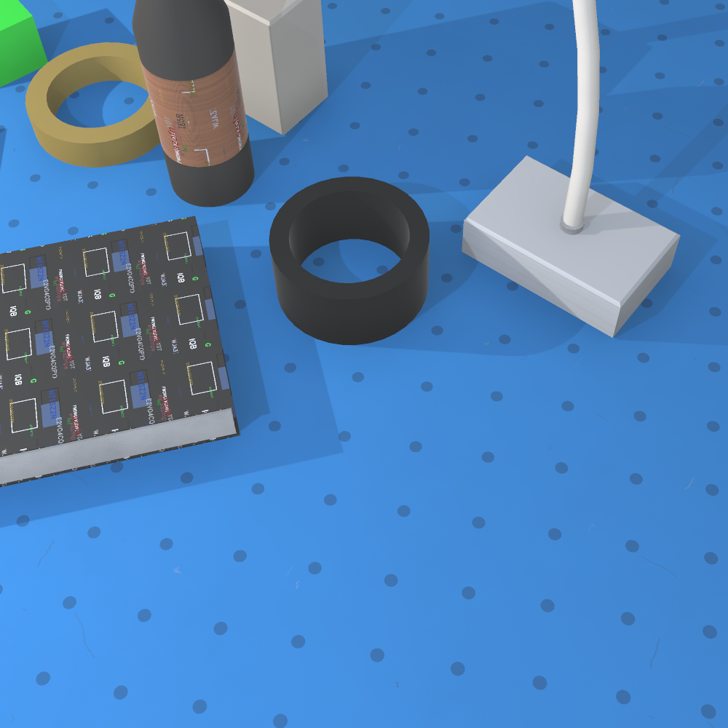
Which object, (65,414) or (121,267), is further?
(121,267)

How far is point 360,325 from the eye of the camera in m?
0.704

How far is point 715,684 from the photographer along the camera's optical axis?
1.941 feet

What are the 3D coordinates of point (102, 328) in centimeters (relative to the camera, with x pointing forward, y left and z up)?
(69.3, 16.1, 2.2)

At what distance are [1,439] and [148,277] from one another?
0.138 m

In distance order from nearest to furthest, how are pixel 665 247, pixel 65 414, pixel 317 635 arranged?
pixel 317 635
pixel 65 414
pixel 665 247

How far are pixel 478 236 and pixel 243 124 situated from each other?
0.175 meters

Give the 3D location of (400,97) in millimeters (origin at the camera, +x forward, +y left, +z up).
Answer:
(847, -27, 200)

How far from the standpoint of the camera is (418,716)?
1.926 ft

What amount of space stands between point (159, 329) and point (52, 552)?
0.482 ft

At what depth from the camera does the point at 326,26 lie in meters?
0.894

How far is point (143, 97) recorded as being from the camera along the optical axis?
33.66 inches

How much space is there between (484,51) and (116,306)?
364 mm

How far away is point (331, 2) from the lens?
2.988 ft

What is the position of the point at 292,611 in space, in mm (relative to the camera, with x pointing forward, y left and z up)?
(622, 39, -136)

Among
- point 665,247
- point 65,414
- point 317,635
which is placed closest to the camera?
point 317,635

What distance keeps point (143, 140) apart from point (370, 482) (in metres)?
0.318

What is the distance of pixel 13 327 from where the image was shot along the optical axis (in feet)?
2.281

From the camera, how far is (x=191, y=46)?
67.6cm

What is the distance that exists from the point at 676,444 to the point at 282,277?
0.259 meters

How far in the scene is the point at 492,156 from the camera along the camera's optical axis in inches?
31.86

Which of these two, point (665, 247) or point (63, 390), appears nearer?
point (63, 390)
